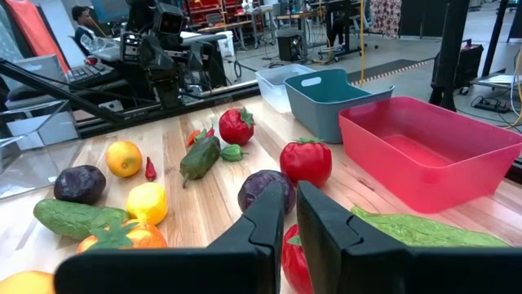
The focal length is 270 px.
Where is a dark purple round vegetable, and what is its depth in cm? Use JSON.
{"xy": [80, 183], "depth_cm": 37.3}
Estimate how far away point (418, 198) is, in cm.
28.5
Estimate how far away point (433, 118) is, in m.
0.38
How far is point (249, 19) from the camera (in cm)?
434.5
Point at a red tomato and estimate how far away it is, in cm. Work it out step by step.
Location: (305, 158)
Edge pixels: (279, 159), (331, 164)
Span in pixels = √((331 - 279)² + (164 - 159)²) = 52 px
True span ≈ 6.5 cm
Depth = focal length · true span / span in pixels = 270 · 6.5 / 52 = 33.8 cm
